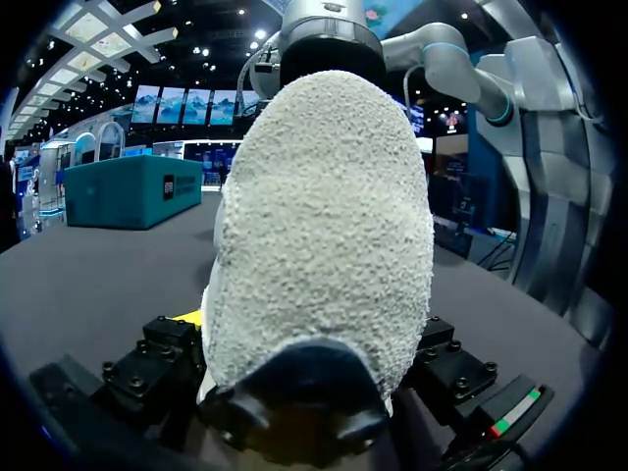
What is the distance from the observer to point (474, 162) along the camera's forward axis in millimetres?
1648

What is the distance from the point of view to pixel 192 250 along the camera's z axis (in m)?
0.252

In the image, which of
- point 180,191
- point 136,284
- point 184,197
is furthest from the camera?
point 184,197

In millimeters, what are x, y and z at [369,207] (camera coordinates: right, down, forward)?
(15, -7, 48)

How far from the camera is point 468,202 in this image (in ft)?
5.743

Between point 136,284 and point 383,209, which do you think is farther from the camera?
point 136,284

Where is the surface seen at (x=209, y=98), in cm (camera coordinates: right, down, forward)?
(-269.1, -374.9, 434.1)

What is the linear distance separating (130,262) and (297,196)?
25.5cm

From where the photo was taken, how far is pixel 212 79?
4163mm

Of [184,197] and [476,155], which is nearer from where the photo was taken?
[184,197]

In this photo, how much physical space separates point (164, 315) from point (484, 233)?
131.4 cm

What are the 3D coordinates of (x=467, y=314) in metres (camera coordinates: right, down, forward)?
(0.163, 0.081, 0.153)

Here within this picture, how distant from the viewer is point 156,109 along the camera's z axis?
3.918 metres

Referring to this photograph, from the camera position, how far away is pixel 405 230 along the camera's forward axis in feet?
0.161

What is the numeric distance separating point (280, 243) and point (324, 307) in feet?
0.059

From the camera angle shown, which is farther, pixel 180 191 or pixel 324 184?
pixel 180 191

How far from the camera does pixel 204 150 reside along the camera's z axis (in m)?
4.691

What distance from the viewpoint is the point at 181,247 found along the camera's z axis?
0.254m

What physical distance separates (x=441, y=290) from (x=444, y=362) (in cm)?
19.4

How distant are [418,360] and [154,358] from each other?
89mm

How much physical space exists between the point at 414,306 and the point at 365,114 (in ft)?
0.178

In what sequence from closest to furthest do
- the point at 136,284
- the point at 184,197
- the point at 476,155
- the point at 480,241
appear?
1. the point at 136,284
2. the point at 184,197
3. the point at 480,241
4. the point at 476,155

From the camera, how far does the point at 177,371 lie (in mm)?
47
